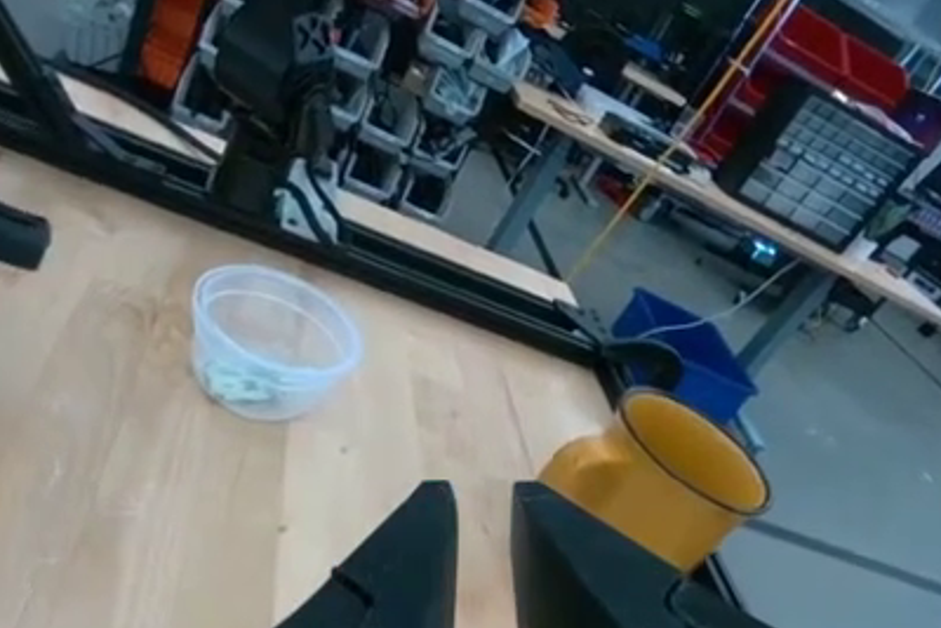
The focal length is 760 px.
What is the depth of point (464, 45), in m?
2.028
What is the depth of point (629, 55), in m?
3.637
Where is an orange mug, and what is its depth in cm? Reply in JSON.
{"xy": [662, 473], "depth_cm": 44.2}
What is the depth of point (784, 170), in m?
2.396
